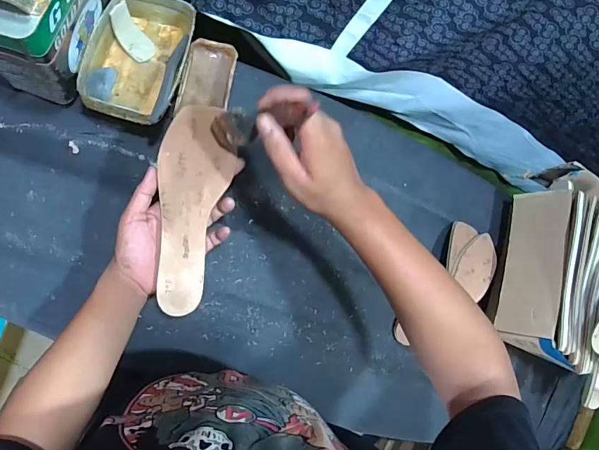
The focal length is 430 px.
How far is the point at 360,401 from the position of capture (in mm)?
612

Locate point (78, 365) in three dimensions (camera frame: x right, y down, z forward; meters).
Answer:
(-0.215, 0.145, 0.377)

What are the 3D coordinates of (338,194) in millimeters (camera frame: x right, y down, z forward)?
(37, -28, 403)

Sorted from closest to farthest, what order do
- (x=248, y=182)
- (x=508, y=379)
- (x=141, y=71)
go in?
(x=508, y=379)
(x=141, y=71)
(x=248, y=182)

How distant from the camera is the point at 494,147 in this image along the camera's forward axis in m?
0.954

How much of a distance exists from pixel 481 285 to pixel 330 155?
44.7 cm

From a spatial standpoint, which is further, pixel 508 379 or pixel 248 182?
pixel 248 182

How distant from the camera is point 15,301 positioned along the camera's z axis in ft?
1.528

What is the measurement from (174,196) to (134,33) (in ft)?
0.872

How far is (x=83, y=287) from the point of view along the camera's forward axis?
0.509 metres

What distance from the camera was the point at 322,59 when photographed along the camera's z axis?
716mm

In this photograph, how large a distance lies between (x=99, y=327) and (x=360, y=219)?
286 mm

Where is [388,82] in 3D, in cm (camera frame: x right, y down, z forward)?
(18.9, -27.2, 81.3)

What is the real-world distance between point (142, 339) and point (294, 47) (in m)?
0.522

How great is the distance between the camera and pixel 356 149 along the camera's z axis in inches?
25.30

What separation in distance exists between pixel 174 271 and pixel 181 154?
128 millimetres

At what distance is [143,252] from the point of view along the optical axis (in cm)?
43.9

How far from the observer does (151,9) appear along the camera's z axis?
0.533 meters

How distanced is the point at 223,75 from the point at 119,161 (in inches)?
7.47

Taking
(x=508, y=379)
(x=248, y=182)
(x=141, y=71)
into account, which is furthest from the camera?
(x=248, y=182)

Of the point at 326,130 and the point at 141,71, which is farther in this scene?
the point at 141,71

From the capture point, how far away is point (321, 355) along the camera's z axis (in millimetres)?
610
